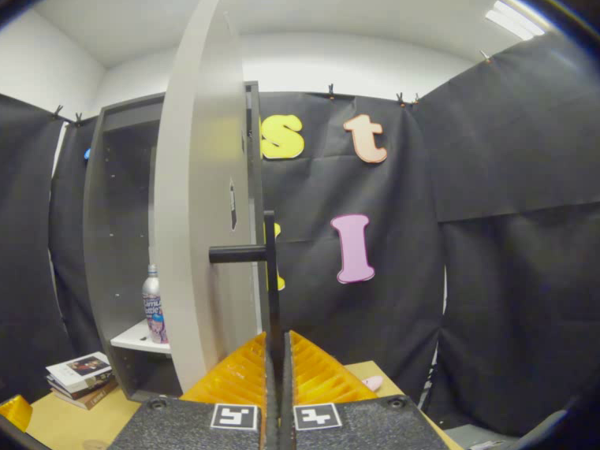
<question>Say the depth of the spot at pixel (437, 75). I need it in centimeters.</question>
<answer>about 136.2cm</answer>
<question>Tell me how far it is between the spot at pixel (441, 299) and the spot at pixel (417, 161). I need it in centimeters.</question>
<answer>about 75.5cm</answer>
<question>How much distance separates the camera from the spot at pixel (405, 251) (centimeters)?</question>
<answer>about 106.5cm</answer>
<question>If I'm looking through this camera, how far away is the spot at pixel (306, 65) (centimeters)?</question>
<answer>about 133.2cm</answer>
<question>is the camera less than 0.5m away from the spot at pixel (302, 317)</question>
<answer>no</answer>
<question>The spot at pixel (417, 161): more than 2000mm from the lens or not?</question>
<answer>no</answer>
